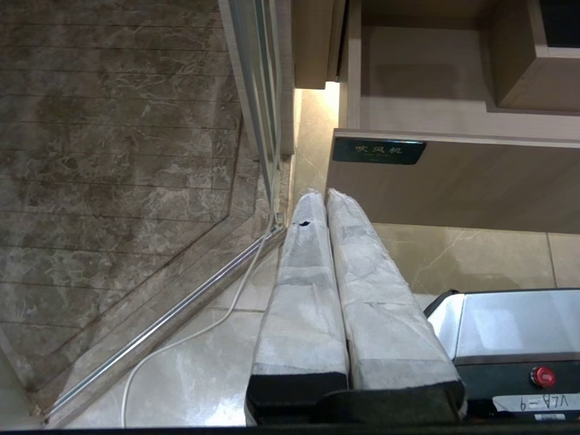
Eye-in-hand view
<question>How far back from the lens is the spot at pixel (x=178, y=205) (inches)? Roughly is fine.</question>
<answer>29 inches</answer>
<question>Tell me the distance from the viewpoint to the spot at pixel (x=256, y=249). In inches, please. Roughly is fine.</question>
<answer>28 inches</answer>
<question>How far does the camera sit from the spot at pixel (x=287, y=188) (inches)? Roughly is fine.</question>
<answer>30 inches</answer>
